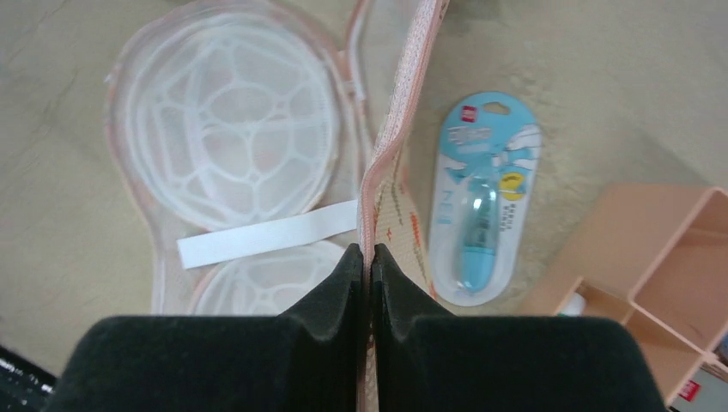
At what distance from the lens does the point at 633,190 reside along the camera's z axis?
271mm

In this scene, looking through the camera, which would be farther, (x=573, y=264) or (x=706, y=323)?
(x=573, y=264)

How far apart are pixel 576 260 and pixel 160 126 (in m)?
0.327

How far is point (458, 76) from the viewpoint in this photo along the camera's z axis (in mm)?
283

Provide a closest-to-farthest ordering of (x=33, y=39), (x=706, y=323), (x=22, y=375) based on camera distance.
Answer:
(x=706, y=323) < (x=33, y=39) < (x=22, y=375)

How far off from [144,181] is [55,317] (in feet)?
0.441

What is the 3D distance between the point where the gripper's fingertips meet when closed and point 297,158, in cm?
15.5

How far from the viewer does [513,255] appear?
0.296 metres

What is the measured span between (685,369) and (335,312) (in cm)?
25.7

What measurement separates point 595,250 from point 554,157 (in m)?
0.078

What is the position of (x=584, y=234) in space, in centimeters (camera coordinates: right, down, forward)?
(16.7, 1.9, 28.8)

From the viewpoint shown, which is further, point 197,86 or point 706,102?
point 706,102

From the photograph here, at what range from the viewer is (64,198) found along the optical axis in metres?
0.279

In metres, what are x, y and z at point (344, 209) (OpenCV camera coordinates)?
(-0.020, -0.001, 0.290)

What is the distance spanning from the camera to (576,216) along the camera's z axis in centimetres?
30.0

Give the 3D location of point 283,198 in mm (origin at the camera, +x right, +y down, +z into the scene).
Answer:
(-67, -9, 286)

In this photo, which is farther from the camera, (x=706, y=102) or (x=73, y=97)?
(x=706, y=102)

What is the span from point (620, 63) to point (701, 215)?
0.130m

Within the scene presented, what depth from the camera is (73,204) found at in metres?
0.280

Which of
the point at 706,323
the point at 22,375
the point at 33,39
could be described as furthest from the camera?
the point at 22,375

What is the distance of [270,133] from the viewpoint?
281mm

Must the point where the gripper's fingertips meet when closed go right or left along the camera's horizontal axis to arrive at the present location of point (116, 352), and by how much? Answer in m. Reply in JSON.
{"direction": "left", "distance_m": 0.021}

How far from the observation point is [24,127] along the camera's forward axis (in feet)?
0.891

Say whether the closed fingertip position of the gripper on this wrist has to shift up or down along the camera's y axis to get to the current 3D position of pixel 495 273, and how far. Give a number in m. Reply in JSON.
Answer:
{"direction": "down", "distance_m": 0.034}

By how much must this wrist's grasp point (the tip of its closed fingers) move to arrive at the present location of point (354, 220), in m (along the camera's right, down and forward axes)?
(-0.011, -0.009, 0.141)

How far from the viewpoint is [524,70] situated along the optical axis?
0.285 meters

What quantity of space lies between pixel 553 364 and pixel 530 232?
291 millimetres
